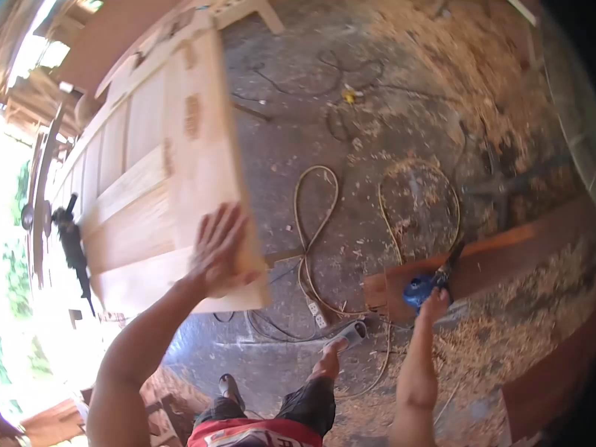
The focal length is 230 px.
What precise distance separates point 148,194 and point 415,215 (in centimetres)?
114.6

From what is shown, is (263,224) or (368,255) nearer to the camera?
(368,255)

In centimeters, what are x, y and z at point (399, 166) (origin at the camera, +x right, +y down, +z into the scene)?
(54.5, -30.2, 110.9)

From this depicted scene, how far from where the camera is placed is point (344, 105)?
1.23 meters

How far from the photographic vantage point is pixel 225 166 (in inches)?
15.57

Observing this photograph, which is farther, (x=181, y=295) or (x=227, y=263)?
(x=227, y=263)

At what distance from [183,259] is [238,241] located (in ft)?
0.48

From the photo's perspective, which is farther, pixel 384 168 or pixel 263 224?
pixel 263 224

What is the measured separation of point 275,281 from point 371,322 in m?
0.58

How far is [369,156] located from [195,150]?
97.8 centimetres

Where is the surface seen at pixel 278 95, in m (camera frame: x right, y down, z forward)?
(-0.108, -0.861, 1.360)

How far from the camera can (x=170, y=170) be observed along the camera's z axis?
44.6 cm

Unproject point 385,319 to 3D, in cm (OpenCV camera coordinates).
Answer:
(46.7, 49.1, 106.4)

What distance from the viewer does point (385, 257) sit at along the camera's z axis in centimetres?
110.7

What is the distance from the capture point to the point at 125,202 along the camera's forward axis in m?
0.50

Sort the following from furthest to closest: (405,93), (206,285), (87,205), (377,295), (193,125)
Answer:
(405,93) → (377,295) → (87,205) → (193,125) → (206,285)

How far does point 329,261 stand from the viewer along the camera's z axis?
120.4cm

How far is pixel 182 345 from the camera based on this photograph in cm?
150.0

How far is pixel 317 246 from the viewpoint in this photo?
1226 mm

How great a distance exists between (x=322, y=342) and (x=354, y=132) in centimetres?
120.6

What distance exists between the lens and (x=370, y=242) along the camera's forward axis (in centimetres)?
114.2

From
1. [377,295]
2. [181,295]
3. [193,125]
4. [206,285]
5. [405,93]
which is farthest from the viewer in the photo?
[405,93]

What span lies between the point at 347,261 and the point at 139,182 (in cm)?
100.9
